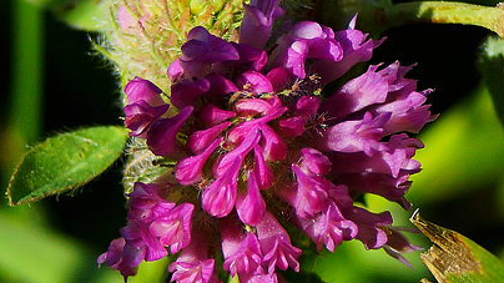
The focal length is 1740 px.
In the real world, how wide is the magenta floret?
It's about 0.024m across.
